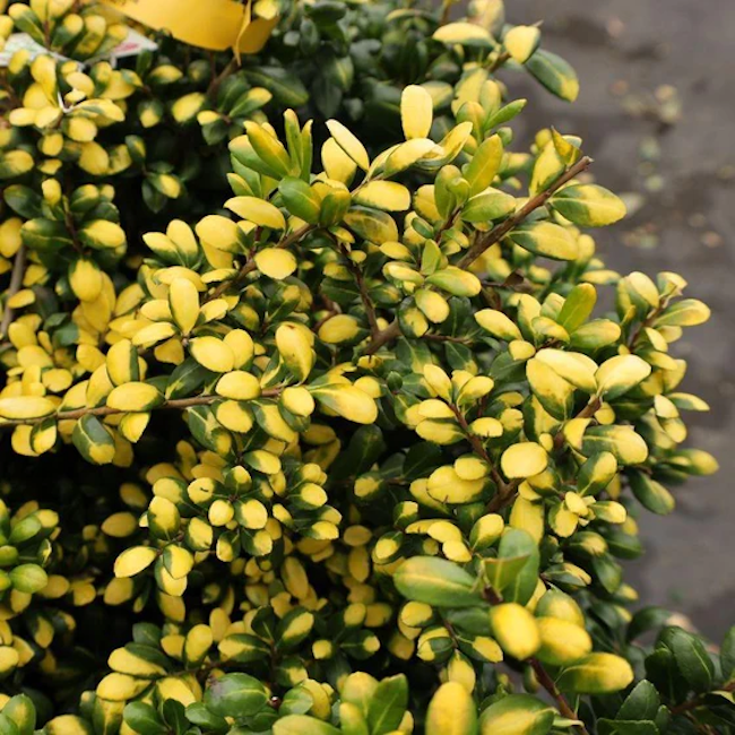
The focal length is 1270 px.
Tell me if the green leaf at (437, 582) is beyond 200mm from the camera.
A) No
B) Yes
=> B
Guess how far the spot at pixel (111, 235) is from the lens.
A) 237mm
B) 467mm
C) 333mm
=> B
Which one is less deep in the scene, the yellow leaf at (257, 212) or the spot at pixel (348, 522)?
A) the yellow leaf at (257, 212)
B) the spot at pixel (348, 522)
=> A
The brown branch at (490, 242) vs the plant tag at (132, 45), which is nearer the lens?
A) the plant tag
B) the brown branch
=> B
Camera-wise, the spot at pixel (268, 6) or the spot at pixel (568, 378), which is closer?
A) the spot at pixel (568, 378)
B) the spot at pixel (268, 6)
=> A
Determine the distance from the brown branch at (490, 242) to the green leaf at (437, 582).
A) 61mm
B) 131mm
=> B
